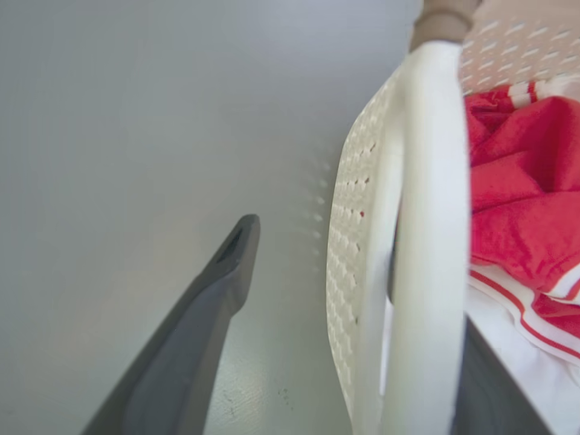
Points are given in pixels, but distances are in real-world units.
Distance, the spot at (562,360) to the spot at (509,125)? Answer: about 12.5 centimeters
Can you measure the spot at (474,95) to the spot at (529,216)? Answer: about 8.0 centimeters
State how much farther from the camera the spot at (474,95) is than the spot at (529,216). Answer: about 3.9 centimeters
